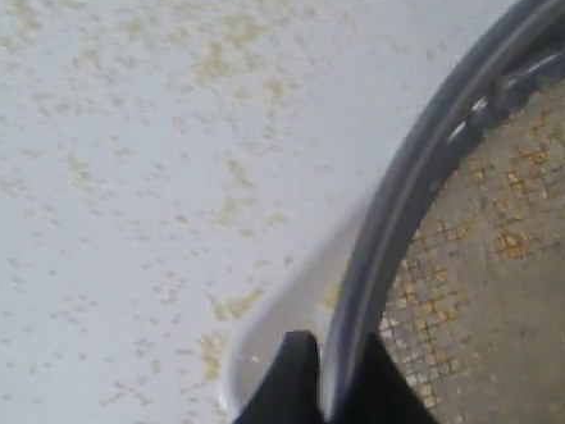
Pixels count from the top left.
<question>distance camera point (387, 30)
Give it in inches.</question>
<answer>I'd estimate 10.5 in.</answer>
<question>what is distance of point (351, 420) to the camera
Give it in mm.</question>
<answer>Approximately 91 mm.</answer>
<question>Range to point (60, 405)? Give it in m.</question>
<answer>Somewhere near 0.247 m.</answer>
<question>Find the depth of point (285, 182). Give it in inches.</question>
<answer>That's 10.1 in.</answer>
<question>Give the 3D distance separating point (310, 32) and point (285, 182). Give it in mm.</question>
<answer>That's roughly 66 mm.</answer>
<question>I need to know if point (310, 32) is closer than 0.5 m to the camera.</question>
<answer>yes</answer>
